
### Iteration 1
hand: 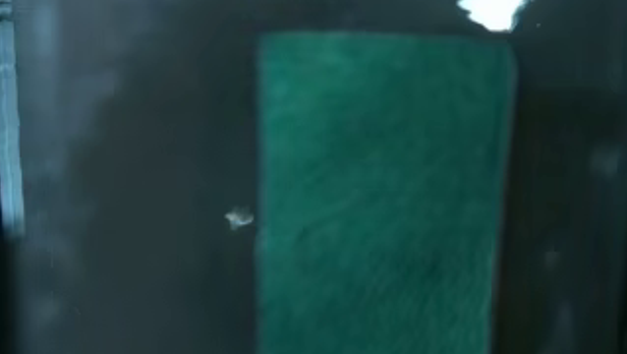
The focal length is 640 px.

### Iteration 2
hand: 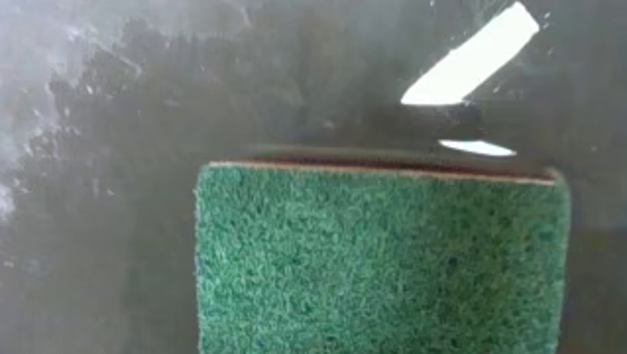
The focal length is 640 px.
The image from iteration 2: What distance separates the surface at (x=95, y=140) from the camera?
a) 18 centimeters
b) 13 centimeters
b

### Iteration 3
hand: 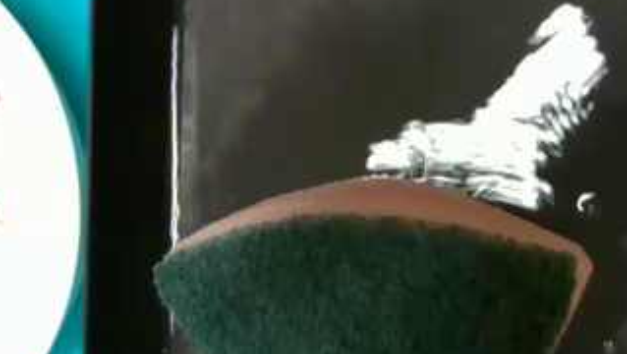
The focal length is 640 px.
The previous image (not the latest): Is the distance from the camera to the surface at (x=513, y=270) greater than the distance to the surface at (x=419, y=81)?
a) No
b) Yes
a
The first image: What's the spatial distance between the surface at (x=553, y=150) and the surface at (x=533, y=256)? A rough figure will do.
3 centimeters
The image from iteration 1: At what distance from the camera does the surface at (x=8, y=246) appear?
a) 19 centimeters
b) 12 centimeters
a
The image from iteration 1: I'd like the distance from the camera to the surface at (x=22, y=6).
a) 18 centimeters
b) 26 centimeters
a
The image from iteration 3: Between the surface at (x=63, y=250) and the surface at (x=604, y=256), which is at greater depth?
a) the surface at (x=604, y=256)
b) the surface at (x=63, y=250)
b
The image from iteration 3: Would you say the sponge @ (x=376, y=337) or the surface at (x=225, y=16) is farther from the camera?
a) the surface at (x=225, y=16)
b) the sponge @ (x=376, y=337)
a
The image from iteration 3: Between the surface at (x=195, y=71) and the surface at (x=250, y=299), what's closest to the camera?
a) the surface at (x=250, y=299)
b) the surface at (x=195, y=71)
a
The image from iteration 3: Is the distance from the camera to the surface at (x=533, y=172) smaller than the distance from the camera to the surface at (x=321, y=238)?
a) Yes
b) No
b
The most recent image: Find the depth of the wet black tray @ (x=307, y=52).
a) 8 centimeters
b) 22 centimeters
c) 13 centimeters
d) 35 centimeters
b
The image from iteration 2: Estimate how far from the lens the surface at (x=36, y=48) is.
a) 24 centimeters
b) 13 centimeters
b
